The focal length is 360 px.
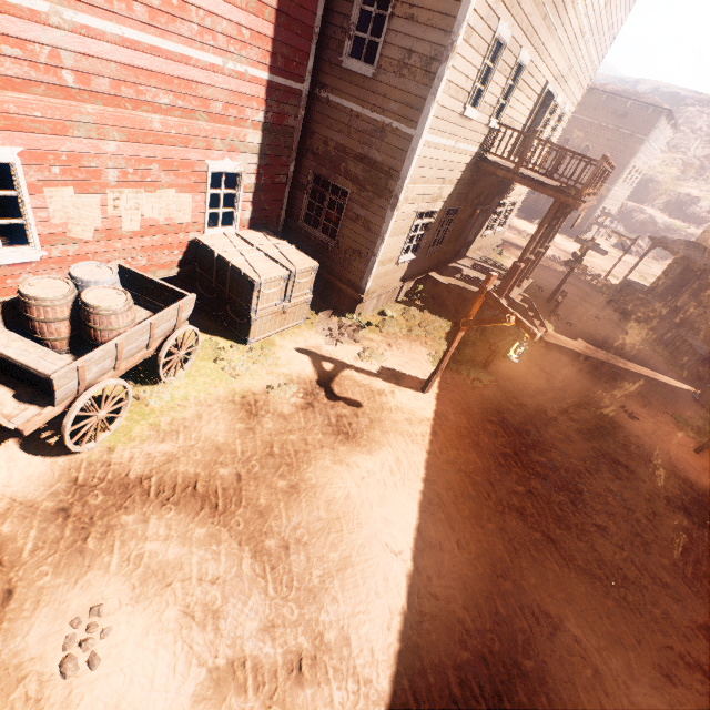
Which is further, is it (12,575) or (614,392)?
(614,392)

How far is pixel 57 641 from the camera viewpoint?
3812 millimetres

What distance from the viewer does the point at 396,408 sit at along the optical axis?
830cm

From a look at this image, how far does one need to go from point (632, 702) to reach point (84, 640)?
7.23 m

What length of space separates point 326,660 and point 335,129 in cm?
1019

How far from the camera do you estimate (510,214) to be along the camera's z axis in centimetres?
1864

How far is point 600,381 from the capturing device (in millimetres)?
12680

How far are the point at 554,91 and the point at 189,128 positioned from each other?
1255 centimetres

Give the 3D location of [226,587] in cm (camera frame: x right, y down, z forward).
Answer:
(-167, 304, 464)

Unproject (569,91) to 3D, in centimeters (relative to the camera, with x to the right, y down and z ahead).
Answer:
(862, -1058, 1425)

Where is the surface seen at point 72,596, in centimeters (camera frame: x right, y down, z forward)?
(-328, 280, 412)

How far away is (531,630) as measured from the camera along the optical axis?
5.39 meters

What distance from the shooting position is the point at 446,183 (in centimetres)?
1002

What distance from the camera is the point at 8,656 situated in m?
3.63

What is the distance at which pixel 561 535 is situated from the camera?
693cm

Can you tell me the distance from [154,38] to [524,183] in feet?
30.2

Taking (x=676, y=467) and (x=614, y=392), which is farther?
(x=614, y=392)

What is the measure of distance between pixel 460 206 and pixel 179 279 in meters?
9.04

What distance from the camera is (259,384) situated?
298 inches

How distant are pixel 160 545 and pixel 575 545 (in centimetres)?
727

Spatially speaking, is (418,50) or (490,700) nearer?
(490,700)

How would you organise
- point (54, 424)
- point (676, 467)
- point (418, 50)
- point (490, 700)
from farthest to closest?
point (676, 467), point (418, 50), point (54, 424), point (490, 700)

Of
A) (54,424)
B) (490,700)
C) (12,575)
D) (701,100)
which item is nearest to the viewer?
(12,575)
